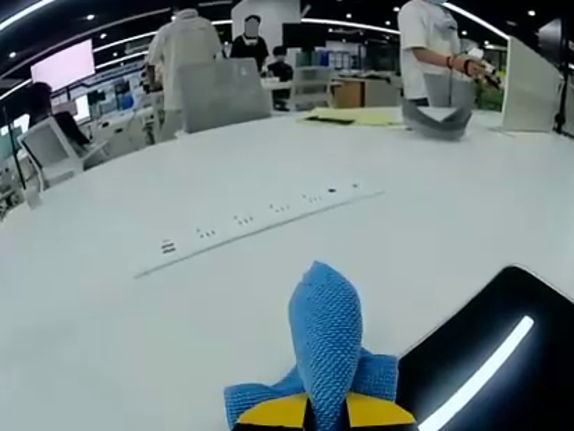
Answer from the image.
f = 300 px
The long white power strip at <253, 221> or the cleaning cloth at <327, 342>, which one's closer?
cleaning cloth
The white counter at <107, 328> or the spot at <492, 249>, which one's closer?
white counter at <107, 328>
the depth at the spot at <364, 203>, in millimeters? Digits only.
323
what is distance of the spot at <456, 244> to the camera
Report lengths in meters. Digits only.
0.242
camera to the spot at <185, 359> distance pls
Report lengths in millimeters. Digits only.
161
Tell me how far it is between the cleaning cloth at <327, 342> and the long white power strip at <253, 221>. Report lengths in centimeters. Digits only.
21.5
